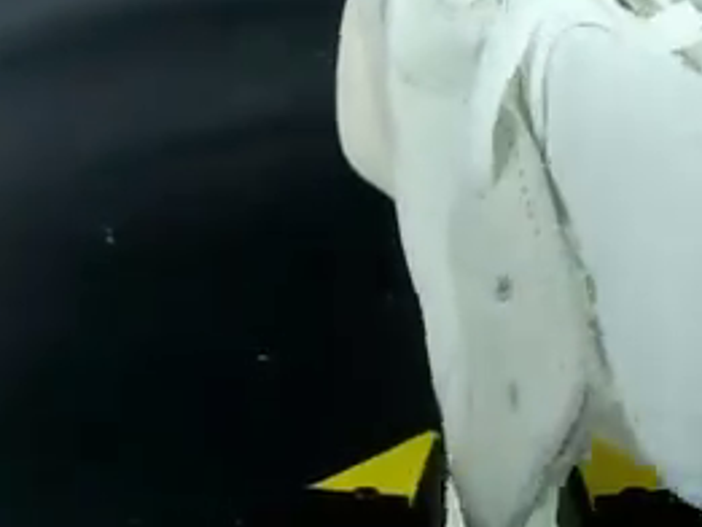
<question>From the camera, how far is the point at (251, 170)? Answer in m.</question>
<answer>~0.177 m</answer>
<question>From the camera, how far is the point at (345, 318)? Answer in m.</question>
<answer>~0.171 m</answer>
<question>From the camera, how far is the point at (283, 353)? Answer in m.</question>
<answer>~0.171 m</answer>
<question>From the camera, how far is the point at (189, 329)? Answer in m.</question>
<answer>~0.172 m</answer>
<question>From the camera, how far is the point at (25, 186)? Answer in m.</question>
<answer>~0.180 m</answer>
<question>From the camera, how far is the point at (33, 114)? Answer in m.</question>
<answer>~0.184 m</answer>
